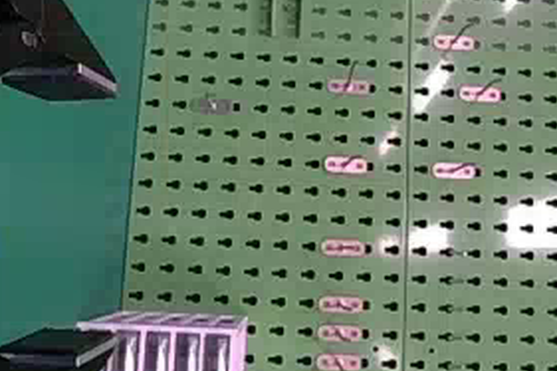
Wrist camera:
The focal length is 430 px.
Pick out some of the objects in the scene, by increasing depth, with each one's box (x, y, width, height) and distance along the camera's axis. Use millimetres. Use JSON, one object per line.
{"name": "pink pegboard hook", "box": [317, 325, 46, 18], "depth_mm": 755}
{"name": "pink pegboard hook", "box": [319, 296, 46, 17], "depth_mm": 756}
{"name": "pink pegboard hook", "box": [321, 240, 46, 18], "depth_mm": 767}
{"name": "pink pegboard hook", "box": [325, 157, 44, 18], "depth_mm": 778}
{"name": "pink pegboard hook", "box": [432, 163, 48, 18], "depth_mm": 785}
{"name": "pink pegboard hook", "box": [327, 79, 46, 16], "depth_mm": 799}
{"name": "pink pegboard hook", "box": [460, 85, 43, 18], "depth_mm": 800}
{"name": "pink pegboard hook", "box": [432, 36, 46, 16], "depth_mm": 810}

